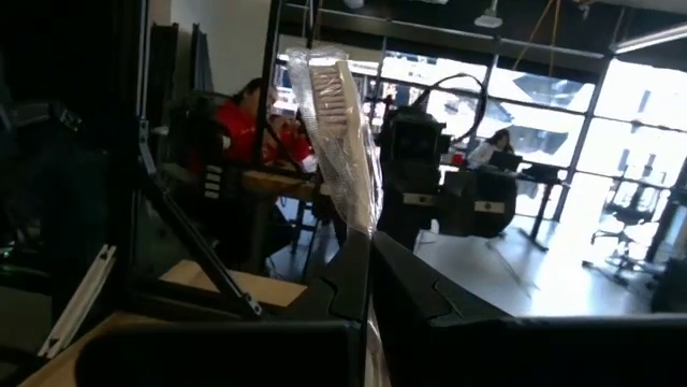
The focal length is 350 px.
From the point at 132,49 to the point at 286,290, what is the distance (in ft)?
1.503

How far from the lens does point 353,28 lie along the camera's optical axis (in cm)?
396.5

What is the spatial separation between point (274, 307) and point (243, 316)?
0.195 ft

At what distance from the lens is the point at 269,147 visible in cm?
171.8

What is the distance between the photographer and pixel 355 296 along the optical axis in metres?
0.065

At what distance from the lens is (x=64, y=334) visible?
1.455ft

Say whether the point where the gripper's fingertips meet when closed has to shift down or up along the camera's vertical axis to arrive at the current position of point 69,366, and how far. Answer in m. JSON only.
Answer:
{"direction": "down", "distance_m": 0.195}

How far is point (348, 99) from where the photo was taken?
0.405 feet

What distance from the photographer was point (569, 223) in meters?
3.981

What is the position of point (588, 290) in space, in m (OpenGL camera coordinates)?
(2.084, -0.849, -2.910)

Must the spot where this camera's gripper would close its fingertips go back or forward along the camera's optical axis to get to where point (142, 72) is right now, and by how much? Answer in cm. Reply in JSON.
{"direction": "forward", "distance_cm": 35.5}

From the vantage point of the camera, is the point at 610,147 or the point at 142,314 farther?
the point at 610,147

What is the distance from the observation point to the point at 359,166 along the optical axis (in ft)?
0.384

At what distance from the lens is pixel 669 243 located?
312.5 centimetres

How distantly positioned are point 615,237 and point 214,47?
4.451 metres

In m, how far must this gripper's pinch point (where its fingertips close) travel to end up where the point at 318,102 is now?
0.055

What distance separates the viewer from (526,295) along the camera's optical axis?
261.6 cm

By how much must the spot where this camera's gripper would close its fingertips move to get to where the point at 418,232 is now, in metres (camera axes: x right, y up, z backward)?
(0.059, -0.020, -0.209)

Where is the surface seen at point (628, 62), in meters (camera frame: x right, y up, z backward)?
(2.958, 1.310, -3.554)

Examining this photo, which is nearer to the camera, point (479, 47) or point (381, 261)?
point (381, 261)

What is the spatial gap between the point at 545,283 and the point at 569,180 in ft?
5.310

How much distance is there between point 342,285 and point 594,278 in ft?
12.972

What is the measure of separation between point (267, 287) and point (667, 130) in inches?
177.95

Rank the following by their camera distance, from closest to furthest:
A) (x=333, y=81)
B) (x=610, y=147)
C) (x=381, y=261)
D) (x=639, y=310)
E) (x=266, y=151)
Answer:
(x=381, y=261) < (x=333, y=81) < (x=266, y=151) < (x=639, y=310) < (x=610, y=147)

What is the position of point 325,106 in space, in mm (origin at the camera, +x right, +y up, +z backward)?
(-6, 29, -123)

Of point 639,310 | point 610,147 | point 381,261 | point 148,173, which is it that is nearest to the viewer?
point 381,261
